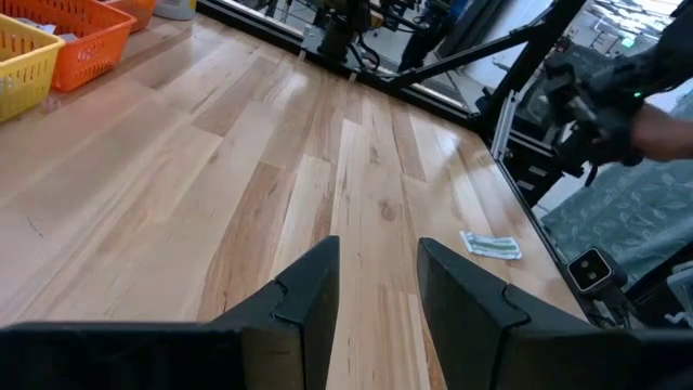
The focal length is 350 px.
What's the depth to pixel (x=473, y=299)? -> 2.7 inches
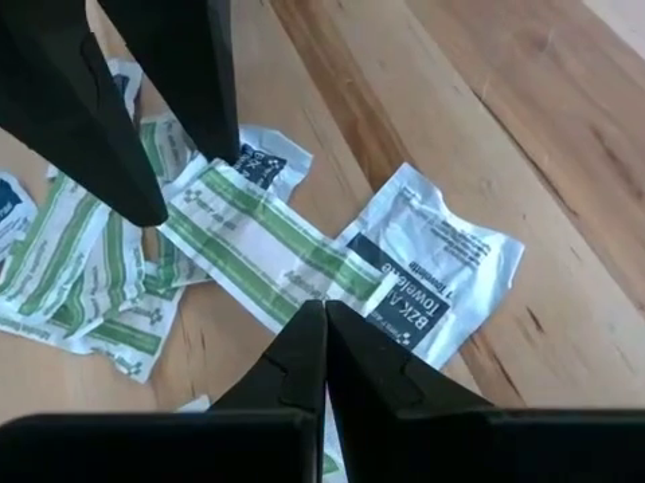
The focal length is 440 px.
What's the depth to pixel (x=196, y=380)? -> 5.5 inches
